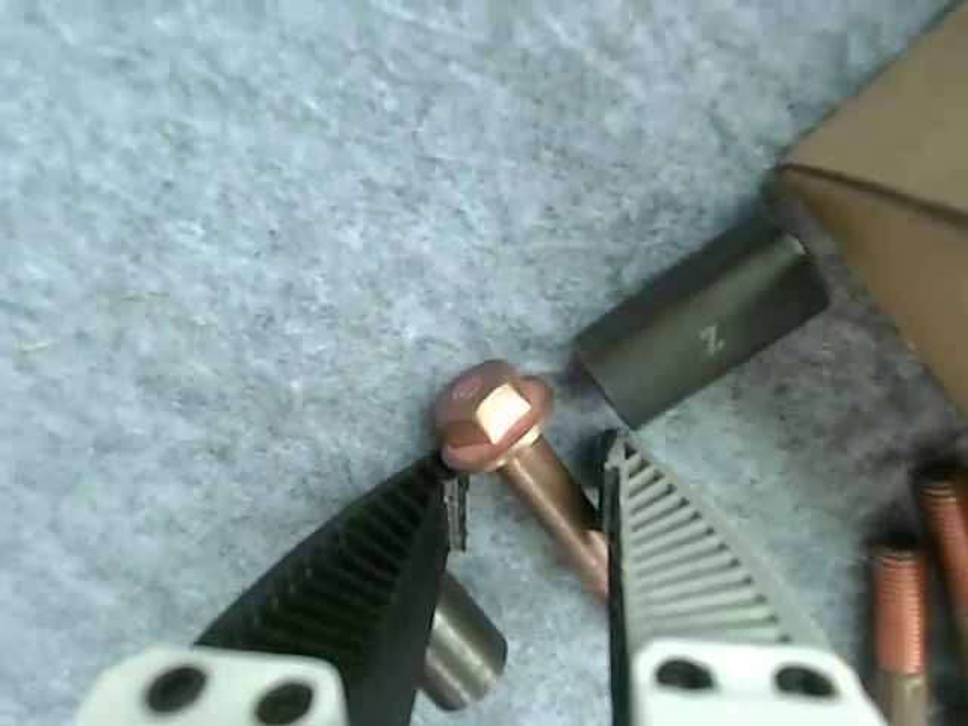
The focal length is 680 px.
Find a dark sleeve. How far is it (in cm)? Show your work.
Pixel: (701, 325)
Endpoints: (598, 387), (807, 247)
Apparent size = sqrt((807 - 598)^2 + (387 - 247)^2) = 252 px
True size: about 3.5 cm
Distance from the camera = focal length * true size / apparent size = 680 * 3.5 / 252 = 9.4 cm
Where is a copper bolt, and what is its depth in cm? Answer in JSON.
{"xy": [496, 416], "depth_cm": 10.4}
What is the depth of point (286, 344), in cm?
11.2
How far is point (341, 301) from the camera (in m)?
0.110
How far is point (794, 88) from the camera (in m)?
0.100
